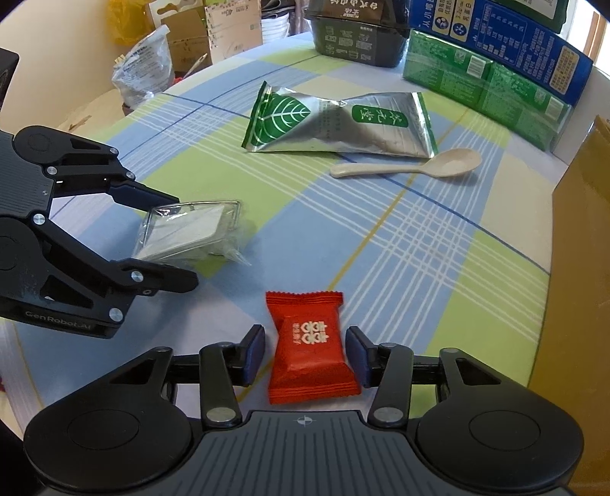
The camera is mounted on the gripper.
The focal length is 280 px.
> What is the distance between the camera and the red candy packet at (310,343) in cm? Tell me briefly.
Roughly 13 cm from the viewpoint.
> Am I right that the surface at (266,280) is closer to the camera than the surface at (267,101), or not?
yes
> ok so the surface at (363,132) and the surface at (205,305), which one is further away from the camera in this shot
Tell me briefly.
The surface at (363,132) sits farther back.
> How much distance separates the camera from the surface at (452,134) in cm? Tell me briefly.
Maybe 29 cm.
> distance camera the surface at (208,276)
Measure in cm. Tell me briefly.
Maybe 19 cm.
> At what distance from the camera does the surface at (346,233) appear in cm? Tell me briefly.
I'd estimate 21 cm.
